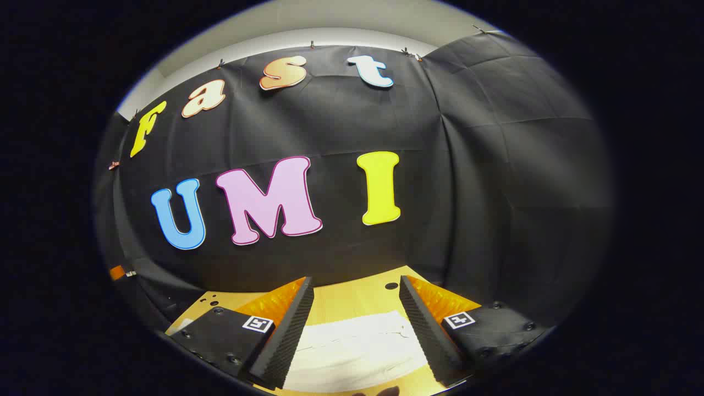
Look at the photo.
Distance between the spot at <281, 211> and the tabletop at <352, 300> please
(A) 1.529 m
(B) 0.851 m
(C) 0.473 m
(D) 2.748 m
(C) 0.473 m
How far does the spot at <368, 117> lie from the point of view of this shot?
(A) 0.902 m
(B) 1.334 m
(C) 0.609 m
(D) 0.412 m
(C) 0.609 m
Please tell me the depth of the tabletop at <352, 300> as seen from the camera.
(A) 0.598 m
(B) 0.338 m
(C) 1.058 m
(A) 0.598 m
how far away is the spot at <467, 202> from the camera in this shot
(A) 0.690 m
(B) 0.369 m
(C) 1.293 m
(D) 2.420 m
(A) 0.690 m
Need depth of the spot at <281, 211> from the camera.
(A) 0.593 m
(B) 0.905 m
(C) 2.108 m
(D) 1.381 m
(A) 0.593 m
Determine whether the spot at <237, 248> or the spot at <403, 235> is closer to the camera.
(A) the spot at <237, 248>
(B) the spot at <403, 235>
(A) the spot at <237, 248>
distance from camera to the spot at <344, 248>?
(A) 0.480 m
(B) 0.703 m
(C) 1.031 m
(B) 0.703 m
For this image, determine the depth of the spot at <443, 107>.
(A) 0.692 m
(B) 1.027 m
(A) 0.692 m
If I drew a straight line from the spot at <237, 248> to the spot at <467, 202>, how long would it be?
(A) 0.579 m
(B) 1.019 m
(B) 1.019 m
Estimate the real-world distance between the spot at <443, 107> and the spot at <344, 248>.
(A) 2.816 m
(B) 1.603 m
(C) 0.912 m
(C) 0.912 m
